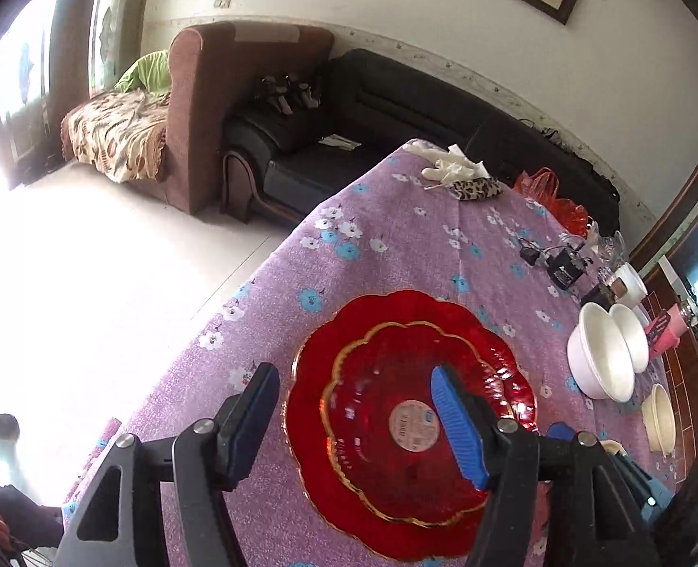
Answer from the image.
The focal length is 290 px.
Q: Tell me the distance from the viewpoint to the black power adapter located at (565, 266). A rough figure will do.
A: It's roughly 40 centimetres from the lens.
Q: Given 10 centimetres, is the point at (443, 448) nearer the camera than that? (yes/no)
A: no
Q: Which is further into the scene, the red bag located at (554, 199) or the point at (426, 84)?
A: The point at (426, 84) is more distant.
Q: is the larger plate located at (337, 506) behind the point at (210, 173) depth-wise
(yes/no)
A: no
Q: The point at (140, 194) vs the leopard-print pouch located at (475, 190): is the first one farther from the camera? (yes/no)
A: yes
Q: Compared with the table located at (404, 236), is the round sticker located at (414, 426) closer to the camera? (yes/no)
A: yes
